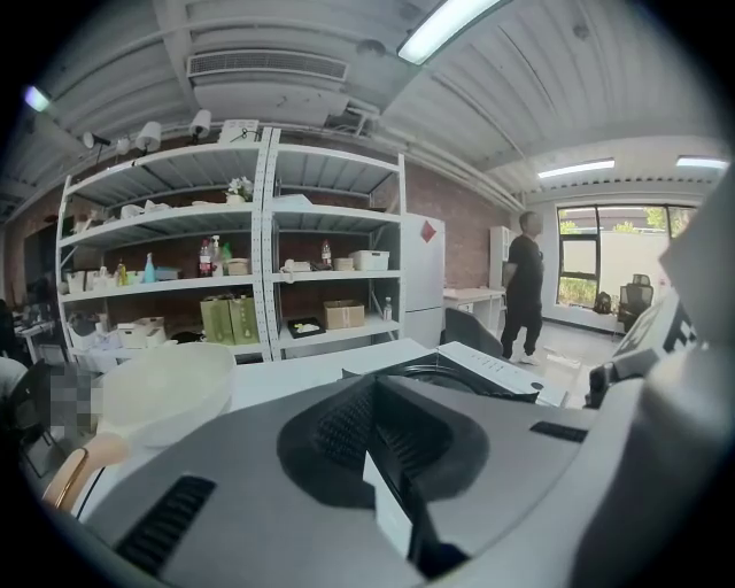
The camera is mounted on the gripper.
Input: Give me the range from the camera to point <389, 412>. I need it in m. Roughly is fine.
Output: Approx. 0.09 m
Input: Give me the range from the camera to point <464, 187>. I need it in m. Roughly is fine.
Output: Approx. 2.58 m
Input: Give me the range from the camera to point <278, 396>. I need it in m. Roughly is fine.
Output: Approx. 0.31 m
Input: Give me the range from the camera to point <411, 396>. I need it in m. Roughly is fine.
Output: Approx. 0.08 m
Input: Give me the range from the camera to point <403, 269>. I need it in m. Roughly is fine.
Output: Approx. 1.35 m
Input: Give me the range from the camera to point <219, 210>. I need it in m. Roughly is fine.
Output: Approx. 0.76 m
